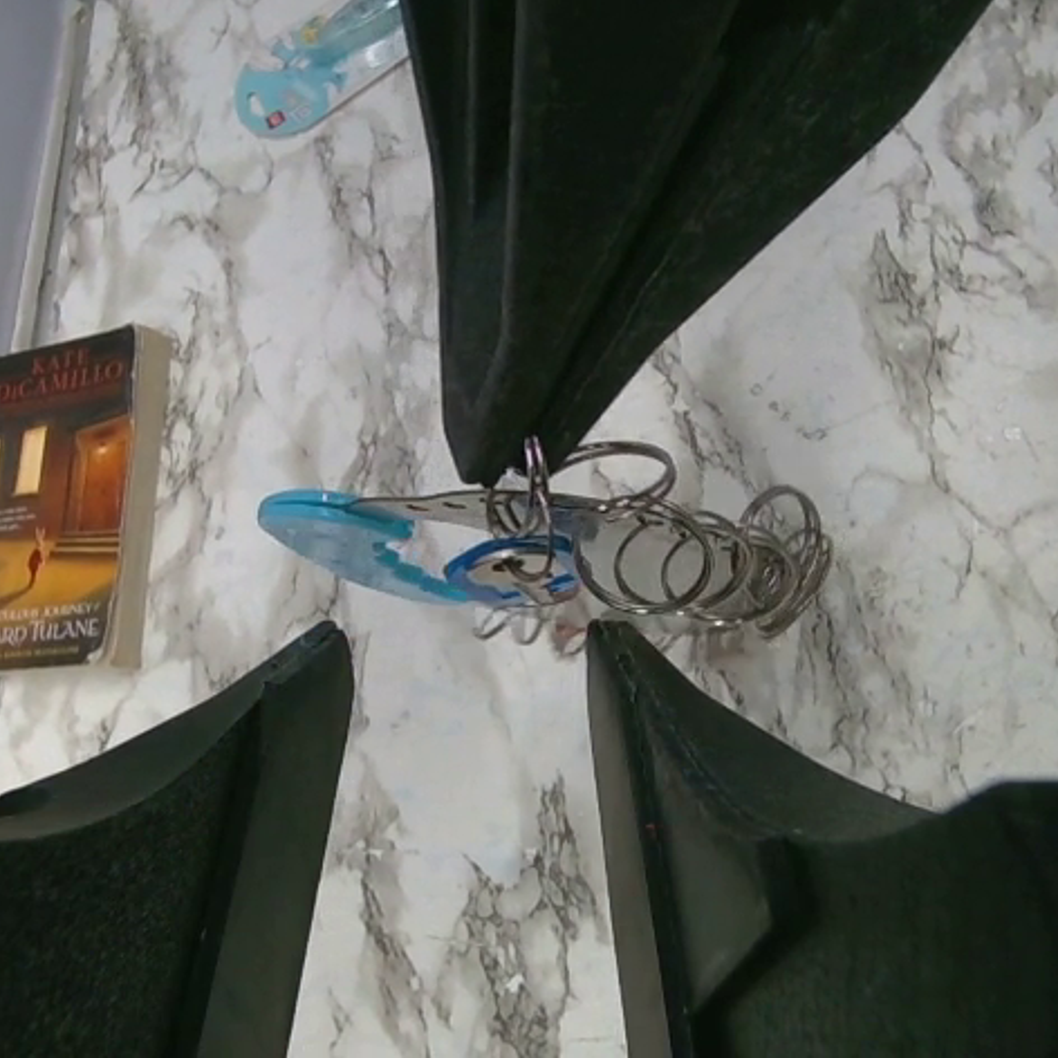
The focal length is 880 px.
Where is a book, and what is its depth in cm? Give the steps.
Location: (43, 498)
Endpoints: (37, 668), (71, 342)
Span in the image = √((71 − 37)² + (668 − 342)²) = 328 px
Physical span ≈ 19.4 cm
Depth = focal length × physical span ÷ span in the image = 880 × 19.4 ÷ 328 = 52.0 cm
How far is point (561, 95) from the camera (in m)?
0.082
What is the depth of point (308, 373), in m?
0.500
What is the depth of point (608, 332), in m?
0.113
